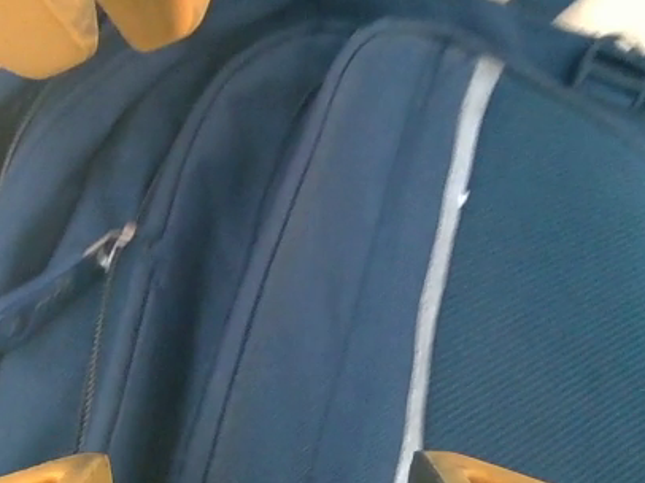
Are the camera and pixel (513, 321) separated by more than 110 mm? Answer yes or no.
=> Yes.
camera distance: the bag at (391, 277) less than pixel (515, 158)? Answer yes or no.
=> Yes.
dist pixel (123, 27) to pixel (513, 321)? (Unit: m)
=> My estimate is 0.136 m.
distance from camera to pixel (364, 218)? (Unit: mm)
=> Its depth is about 178 mm.
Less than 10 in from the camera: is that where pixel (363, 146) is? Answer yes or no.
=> Yes.
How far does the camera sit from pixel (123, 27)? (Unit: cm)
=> It's 12.7 cm away.
